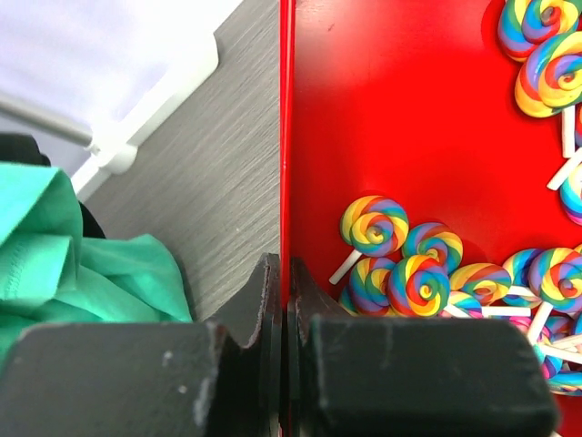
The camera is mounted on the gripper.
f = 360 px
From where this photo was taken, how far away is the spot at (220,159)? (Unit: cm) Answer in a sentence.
The spot at (220,159) has a depth from the camera of 35.2 cm.
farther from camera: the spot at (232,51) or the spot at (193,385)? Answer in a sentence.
Between the spot at (232,51) and the spot at (193,385), the more distant from the lens is the spot at (232,51).
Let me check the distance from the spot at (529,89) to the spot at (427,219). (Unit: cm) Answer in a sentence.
A straight line from the spot at (529,89) to the spot at (427,219) would be 6.1 cm long.
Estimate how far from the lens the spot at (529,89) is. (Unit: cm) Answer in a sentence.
The camera's distance to the spot at (529,89) comes out to 13.2 cm.
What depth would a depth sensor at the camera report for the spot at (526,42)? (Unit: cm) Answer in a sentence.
The range from the camera to the spot at (526,42) is 13.1 cm.
